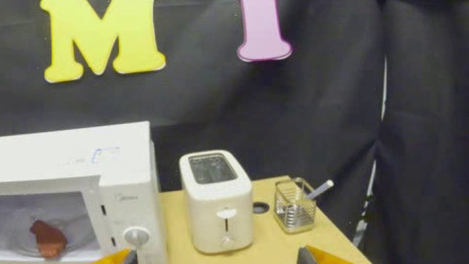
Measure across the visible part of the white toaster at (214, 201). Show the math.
Actual size ≈ 12.7 cm
Edge pixels: (187, 206), (252, 196)
Size in pixels = √((252 - 187)² + (206 - 196)²) = 66 px
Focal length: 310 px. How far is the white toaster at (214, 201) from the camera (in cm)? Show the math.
Distance = focal length × actual size / size in pixels = 310 × 12.7 / 66 = 59.7 cm
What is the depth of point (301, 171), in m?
1.056
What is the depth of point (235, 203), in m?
0.580
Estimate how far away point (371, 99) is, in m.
0.999
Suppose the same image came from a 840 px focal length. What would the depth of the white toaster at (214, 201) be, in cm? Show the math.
Distance = focal length × actual size / size in pixels = 840 × 12.7 / 66 = 161.6 cm
